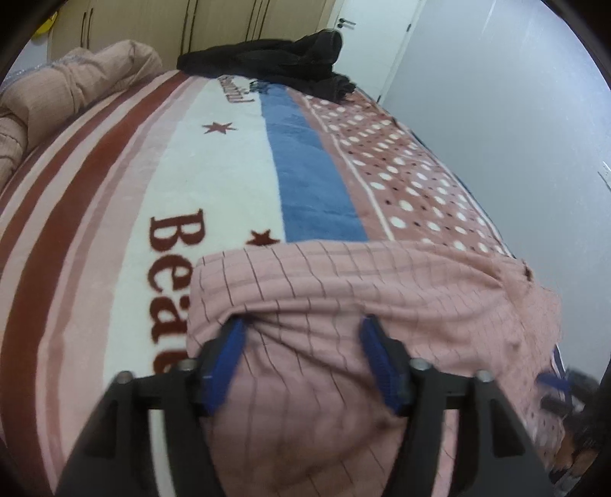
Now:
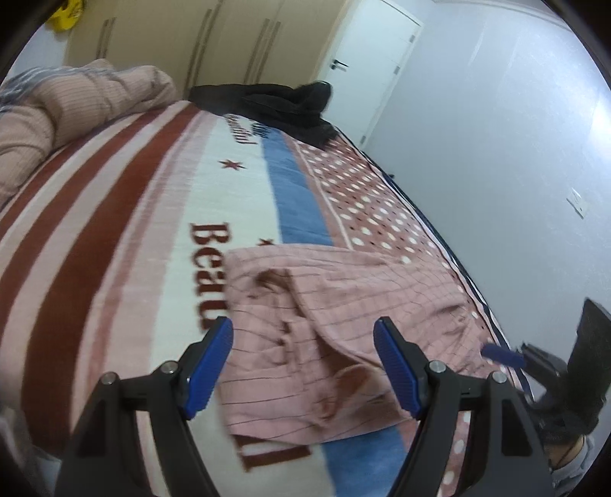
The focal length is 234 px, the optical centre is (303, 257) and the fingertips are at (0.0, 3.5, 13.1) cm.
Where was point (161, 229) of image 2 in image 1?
[110, 235]
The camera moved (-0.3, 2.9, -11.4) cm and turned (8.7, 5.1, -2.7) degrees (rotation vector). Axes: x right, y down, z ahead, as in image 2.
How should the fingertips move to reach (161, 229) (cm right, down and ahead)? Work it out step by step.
Same point in image 1: (110, 235)
Lens distortion: too large to triangulate
Depth by eye ≈ 25.6 cm
Right of the camera ≈ -18.0 cm
Down from the camera ≈ -3.4 cm
From the fingertips = (right, down, depth) - fingertips = (-18.0, -3.4, 25.6) - (0.0, 3.5, 13.1) = (-18.0, -6.9, 12.5) cm
Between the fingers? no
